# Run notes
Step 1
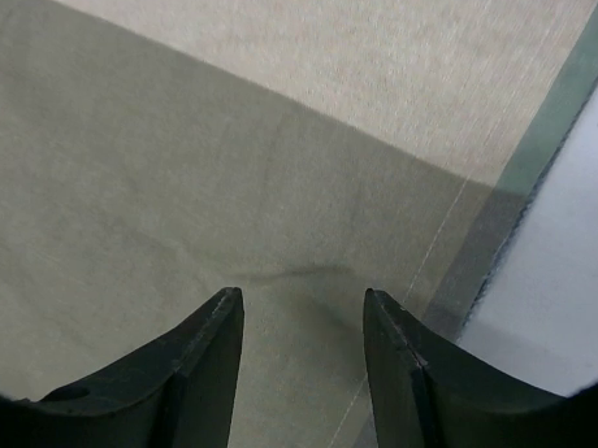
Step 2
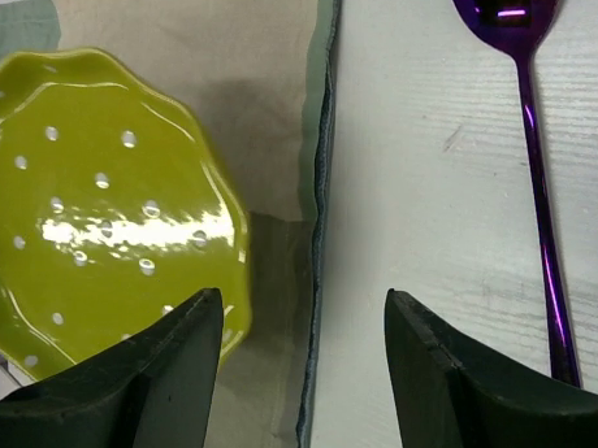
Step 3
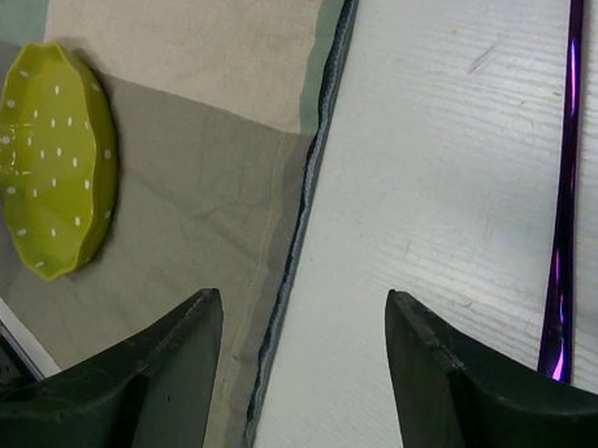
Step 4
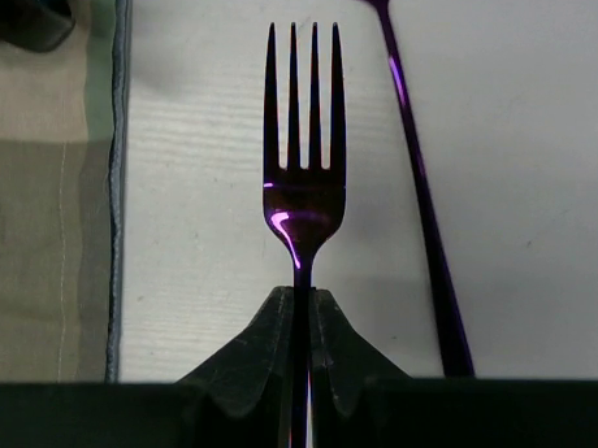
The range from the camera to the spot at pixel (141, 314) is 0.21 m.
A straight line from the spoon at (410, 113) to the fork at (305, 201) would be 0.08 m long.
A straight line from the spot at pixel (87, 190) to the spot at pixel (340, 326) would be 0.14 m long.
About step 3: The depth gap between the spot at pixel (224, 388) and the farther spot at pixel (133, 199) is 0.05 m.
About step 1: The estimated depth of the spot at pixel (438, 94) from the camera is 0.17 m.
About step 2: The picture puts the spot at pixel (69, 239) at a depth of 0.27 m.
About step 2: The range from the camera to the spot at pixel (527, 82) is 0.19 m.
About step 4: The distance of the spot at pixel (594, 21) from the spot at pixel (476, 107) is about 0.05 m.
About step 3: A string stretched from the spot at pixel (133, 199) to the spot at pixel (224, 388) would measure 0.15 m.
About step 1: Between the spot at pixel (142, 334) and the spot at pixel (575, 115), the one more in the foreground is the spot at pixel (575, 115).
